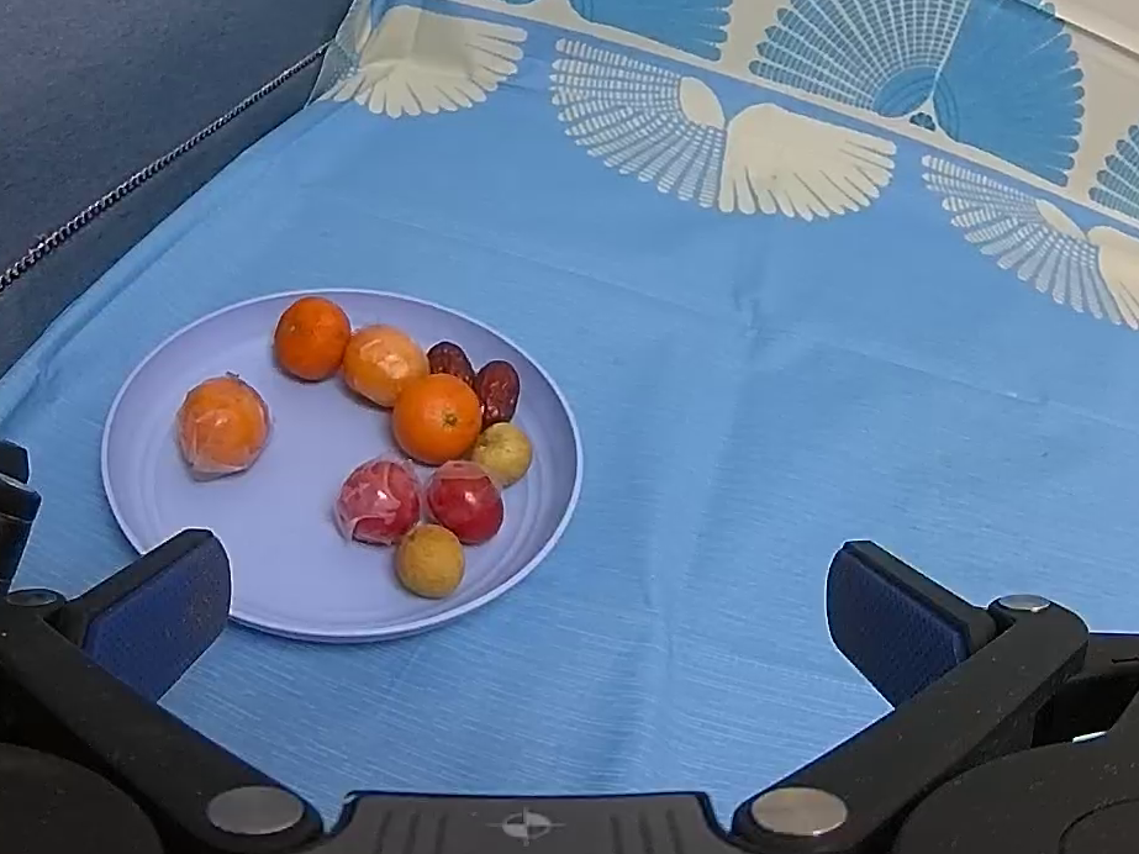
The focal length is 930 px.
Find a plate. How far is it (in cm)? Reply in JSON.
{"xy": [306, 581], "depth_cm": 34.2}
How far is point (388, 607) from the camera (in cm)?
33.6
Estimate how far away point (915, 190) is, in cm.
65.4
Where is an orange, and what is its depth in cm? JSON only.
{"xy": [314, 331], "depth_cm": 41.7}
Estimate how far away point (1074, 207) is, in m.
0.664
